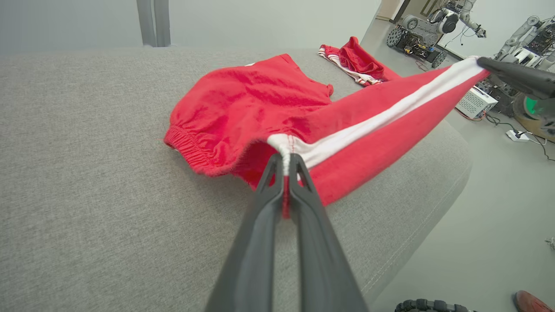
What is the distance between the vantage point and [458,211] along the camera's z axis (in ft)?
3.039

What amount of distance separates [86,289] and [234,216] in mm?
117

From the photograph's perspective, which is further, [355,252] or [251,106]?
[251,106]

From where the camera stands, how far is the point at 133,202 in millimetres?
181

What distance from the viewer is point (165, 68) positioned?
0.324m

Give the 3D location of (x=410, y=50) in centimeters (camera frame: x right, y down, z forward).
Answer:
(148.5, -109.1, 231.3)

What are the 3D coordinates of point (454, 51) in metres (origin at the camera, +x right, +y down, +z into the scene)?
(2.197, -1.202, 2.534)

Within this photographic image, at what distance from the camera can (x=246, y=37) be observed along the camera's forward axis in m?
0.768

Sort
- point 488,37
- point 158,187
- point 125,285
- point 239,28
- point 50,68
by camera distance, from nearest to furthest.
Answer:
point 125,285, point 158,187, point 50,68, point 239,28, point 488,37

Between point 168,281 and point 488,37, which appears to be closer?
point 168,281

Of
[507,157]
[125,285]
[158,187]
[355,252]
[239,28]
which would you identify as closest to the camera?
[125,285]

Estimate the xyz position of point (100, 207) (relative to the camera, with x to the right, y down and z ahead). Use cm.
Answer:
(-14.8, 5.0, 17.1)

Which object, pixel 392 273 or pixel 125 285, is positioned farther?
pixel 392 273

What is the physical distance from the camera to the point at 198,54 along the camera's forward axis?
0.384 metres

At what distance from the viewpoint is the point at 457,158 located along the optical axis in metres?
0.427

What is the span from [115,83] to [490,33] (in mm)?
3401

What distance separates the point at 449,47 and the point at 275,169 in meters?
3.490

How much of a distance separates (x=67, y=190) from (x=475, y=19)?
346.8 centimetres

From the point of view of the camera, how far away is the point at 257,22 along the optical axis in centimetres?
75.3

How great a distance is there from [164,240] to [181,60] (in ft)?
0.986

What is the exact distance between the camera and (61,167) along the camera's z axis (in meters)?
0.181

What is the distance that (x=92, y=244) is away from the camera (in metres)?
0.154

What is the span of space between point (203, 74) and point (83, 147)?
0.639 ft
